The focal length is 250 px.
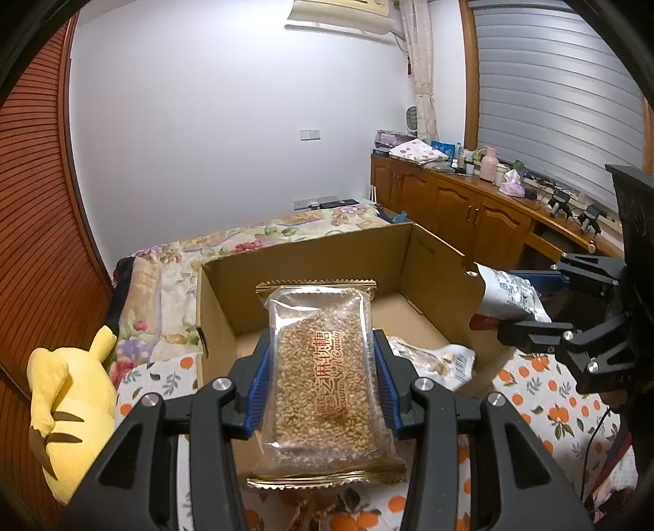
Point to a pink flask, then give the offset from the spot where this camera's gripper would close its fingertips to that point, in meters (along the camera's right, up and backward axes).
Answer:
(489, 163), offset (1.071, 0.742, -1.143)

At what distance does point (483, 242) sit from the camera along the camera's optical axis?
1284mm

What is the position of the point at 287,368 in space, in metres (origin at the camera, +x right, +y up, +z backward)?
(-0.016, -0.041, -0.099)

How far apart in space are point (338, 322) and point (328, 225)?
119.2cm

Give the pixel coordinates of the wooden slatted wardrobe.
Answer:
(36, 228)

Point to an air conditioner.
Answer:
(339, 12)

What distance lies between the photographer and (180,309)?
0.745 meters

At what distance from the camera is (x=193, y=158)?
150.6cm

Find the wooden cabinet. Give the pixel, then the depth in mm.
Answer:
[462,204], 1359 mm

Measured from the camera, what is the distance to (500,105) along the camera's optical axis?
3.792 feet

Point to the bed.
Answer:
[254,241]

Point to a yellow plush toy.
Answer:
(69, 408)

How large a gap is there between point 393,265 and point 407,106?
7.515 ft

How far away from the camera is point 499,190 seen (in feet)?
3.901

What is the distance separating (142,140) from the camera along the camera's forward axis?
1243 millimetres

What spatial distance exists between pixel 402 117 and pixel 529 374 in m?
2.395

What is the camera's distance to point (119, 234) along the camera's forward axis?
148.8 cm

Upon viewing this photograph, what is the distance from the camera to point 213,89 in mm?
1290

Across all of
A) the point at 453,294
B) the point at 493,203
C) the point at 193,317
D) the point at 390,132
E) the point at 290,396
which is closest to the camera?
the point at 290,396

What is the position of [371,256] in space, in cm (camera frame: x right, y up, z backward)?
(6.6, 2.1, -35.5)

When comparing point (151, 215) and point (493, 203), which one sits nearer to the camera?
point (493, 203)

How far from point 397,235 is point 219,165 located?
67.45 inches

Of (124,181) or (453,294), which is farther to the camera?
(124,181)
